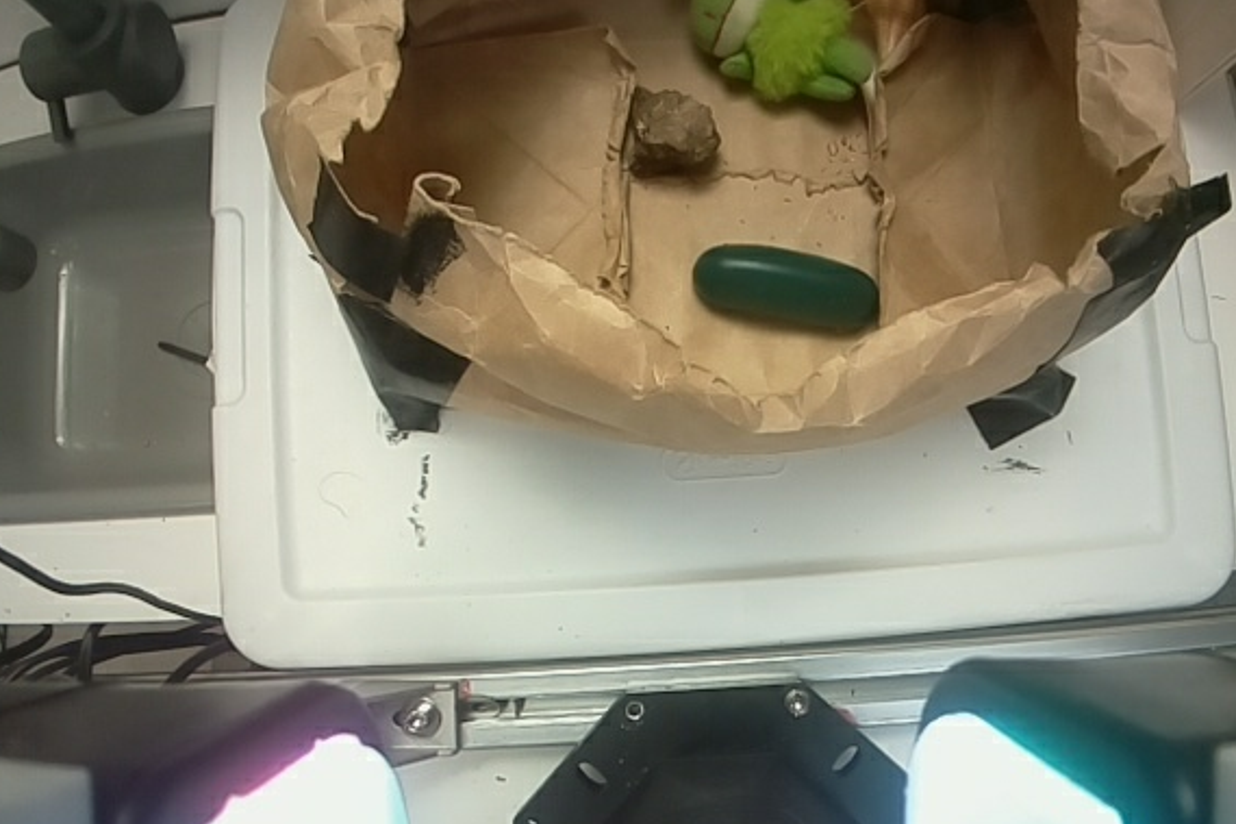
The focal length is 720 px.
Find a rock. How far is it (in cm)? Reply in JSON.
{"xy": [672, 135], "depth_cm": 28.1}
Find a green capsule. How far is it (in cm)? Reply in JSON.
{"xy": [785, 288], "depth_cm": 27.3}
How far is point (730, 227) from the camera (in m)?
0.291
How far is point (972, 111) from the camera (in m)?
0.265
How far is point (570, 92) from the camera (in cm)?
29.1
